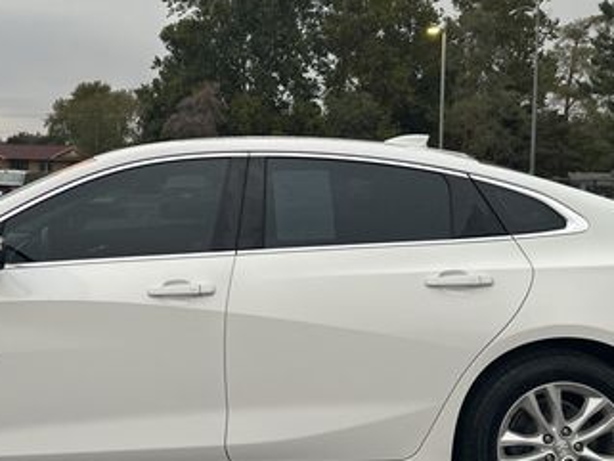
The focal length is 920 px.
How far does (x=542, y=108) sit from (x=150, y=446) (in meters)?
62.2

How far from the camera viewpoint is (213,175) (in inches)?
153

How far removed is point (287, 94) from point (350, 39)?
19.5 feet

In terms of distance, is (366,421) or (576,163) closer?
(366,421)

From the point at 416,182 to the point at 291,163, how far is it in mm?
532

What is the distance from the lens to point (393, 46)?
218 feet

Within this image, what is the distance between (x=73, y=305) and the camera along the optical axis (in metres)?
3.58

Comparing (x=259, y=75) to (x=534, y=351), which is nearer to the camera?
(x=534, y=351)

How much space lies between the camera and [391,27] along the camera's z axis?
6661 cm

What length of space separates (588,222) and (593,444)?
0.89m

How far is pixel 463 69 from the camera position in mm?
55597

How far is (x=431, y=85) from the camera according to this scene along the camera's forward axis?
221 feet

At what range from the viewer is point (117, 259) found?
12.1 feet

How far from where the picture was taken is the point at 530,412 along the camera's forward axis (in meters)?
3.85

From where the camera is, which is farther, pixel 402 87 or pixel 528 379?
pixel 402 87

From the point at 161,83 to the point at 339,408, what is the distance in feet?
200

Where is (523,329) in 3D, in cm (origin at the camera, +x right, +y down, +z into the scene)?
(84, 38, 377)

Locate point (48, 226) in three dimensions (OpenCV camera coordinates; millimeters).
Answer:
(-1065, -13, 3732)

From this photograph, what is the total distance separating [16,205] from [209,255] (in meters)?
0.83

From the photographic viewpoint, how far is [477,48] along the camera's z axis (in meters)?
54.7

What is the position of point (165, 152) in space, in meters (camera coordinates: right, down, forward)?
(-0.61, -0.34, 3.93)
